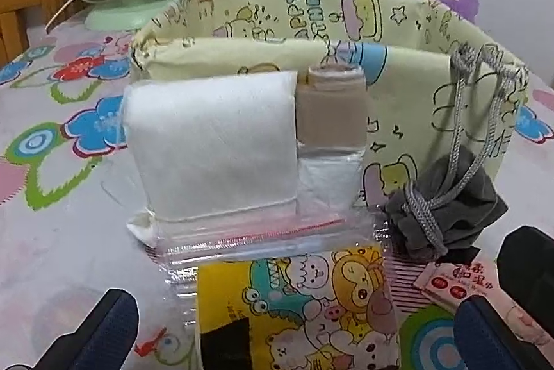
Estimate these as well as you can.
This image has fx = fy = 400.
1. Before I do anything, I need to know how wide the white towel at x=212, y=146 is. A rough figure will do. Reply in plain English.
I'd say 7 cm.
